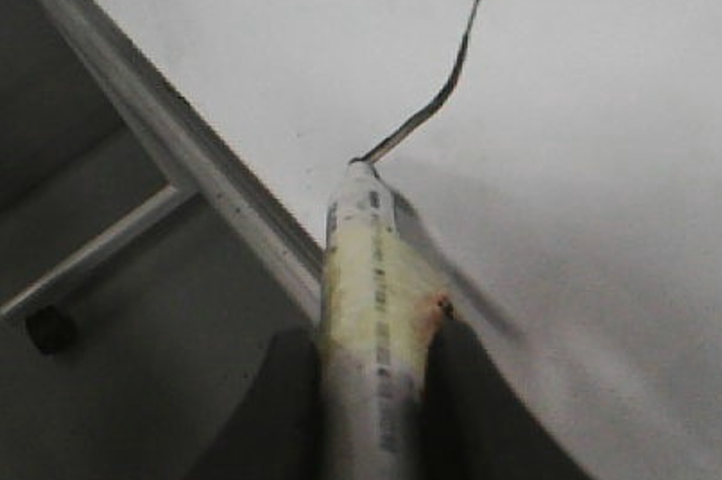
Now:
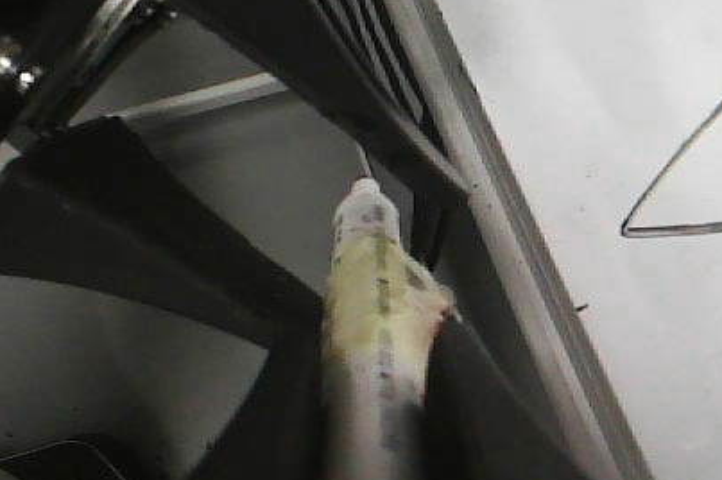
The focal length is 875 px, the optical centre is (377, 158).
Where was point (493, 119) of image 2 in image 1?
[210, 121]
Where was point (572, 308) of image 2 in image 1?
hidden
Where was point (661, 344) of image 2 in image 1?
hidden
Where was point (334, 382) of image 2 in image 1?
on the gripper
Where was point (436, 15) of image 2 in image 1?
[128, 45]
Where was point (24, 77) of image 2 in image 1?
out of view
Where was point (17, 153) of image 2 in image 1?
out of view
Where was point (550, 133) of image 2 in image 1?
[254, 108]
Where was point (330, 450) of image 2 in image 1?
on the gripper
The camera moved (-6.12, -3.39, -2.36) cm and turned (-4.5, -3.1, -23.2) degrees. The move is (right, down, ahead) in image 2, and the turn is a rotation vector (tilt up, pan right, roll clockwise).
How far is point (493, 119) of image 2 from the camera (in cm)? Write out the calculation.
Match in image 1: (210, 121)
Lens distortion: small
Without the rotation = (210, 121) rotated by (4.5, 3.1, 23.2) degrees = (298, 1)
Disparity in x = 298 − 493 = -195 px
Pixels from centre = 298 − 377 = -79 px
Depth = (focal length × move right − pixels from centre × move ahead) / disparity = (875 × (-6.12) − (-79) × (-2.36)) / (-195) = (-5355 − 186.44) / (-195) = -5541.44 / (-195) = 28.4 cm
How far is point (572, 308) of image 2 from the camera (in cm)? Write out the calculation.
Match in image 1: hidden, so can't triangulate
Depth by eye ≈ 25.4 cm
